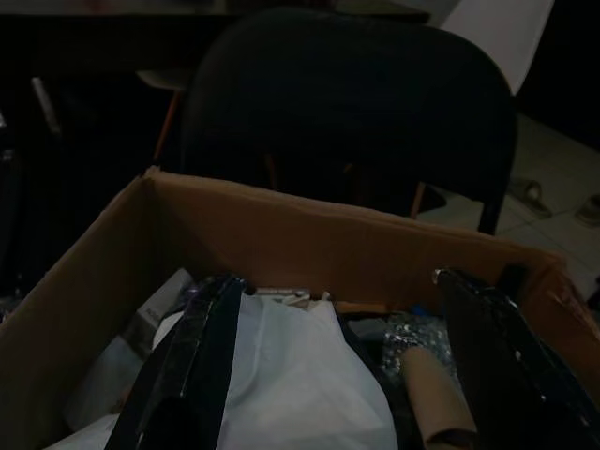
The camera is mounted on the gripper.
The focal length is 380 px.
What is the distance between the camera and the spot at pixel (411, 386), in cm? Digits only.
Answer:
30
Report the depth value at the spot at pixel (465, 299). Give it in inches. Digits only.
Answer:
4
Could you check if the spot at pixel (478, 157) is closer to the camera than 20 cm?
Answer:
No.
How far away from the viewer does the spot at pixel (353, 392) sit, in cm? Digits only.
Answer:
27
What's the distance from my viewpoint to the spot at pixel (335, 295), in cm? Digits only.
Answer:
45
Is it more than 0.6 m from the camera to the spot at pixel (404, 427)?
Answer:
No.
